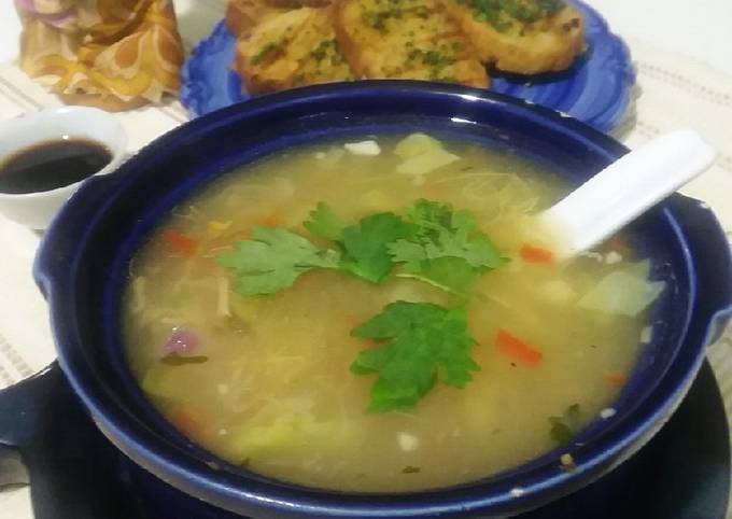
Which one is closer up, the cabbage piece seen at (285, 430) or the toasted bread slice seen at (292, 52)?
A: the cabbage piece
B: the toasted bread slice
A
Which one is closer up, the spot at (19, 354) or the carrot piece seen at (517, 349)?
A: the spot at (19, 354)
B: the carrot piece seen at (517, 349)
B
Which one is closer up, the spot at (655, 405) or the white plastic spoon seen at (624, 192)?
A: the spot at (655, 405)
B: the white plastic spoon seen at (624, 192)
A
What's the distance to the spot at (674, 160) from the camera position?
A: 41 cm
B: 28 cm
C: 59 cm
A
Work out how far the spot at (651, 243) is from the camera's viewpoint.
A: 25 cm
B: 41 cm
B
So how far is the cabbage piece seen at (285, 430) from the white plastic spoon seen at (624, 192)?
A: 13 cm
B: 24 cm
A
